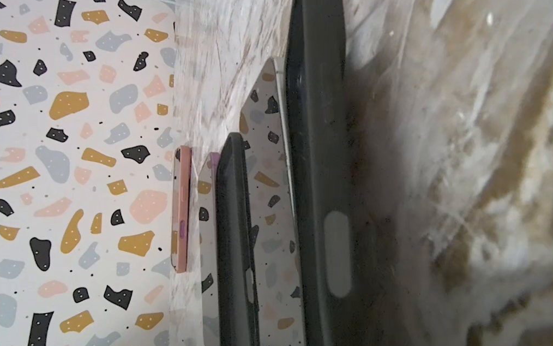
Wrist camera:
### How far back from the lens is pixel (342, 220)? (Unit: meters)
0.088 meters.

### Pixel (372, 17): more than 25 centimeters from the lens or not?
No.

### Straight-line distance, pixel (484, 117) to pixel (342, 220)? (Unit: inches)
1.7 inches.

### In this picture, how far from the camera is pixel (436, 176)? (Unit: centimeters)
9.6 centimeters.

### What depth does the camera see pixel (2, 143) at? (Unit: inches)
26.8 inches.

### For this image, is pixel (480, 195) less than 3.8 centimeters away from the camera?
No.

